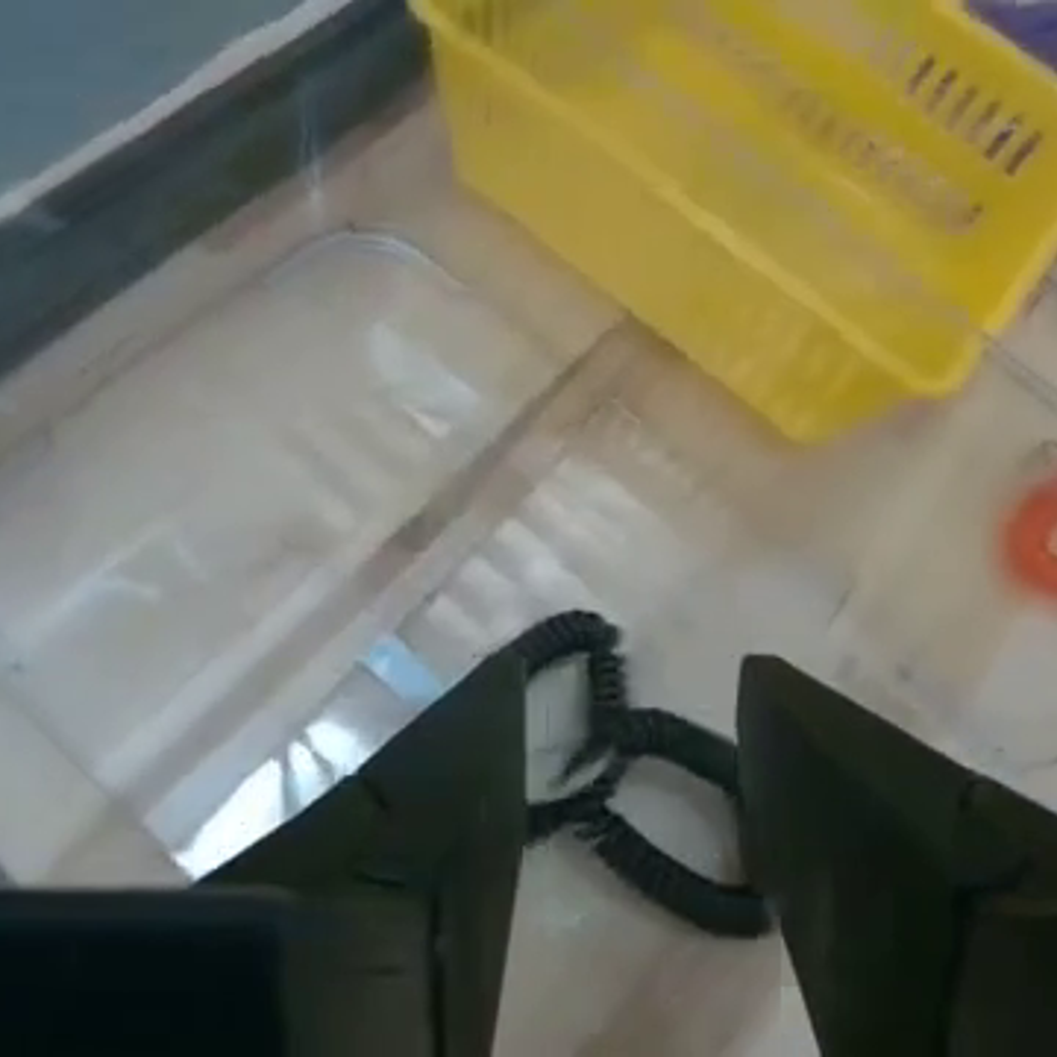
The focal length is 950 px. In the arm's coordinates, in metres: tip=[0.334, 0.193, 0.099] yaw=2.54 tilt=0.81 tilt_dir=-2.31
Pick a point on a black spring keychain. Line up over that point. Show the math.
Black spring keychain: pixel (618, 770)
Where the gripper would land: (532, 841)
Gap right in the image ~ 0.018 m
Gap up in the image ~ 0.013 m
Image right, in the arm's axes = (cos(yaw), sin(yaw)) = (cos(2.54), sin(2.54)) = (-0.824, 0.566)
Image up, in the arm's axes = (-sin(yaw), cos(yaw)) = (-0.566, -0.824)
Move = gap right * image right + gap up * image up = 0.018 * (-0.824, 0.566) + 0.013 * (-0.566, -0.824) = (-0.022, -0.001) m
Goal = tip + move = (0.334, 0.193) + (-0.022, -0.001) = (0.312, 0.192) m
Length of the move = sqrt((-0.022)**2 + (-0.001)**2) = 0.022 m
Lined up to begin with (within 0.02 m)? 0.022 >= 0.02, so no
